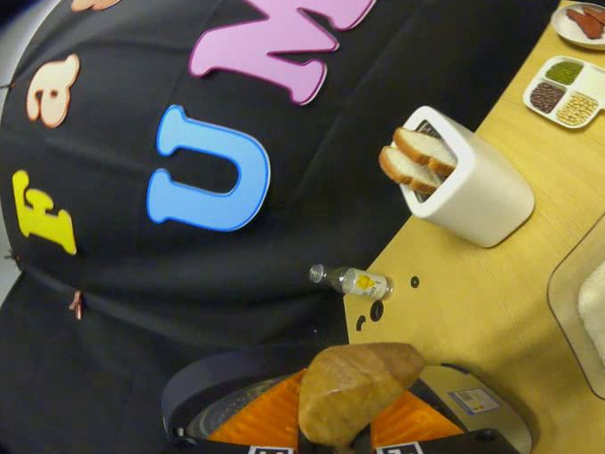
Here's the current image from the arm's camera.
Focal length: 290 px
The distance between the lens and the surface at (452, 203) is 12 inches.
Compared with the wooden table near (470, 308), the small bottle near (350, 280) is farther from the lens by 8 inches.
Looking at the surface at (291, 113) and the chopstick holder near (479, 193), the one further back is the surface at (291, 113).
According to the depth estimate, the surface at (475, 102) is 20 inches from the camera.
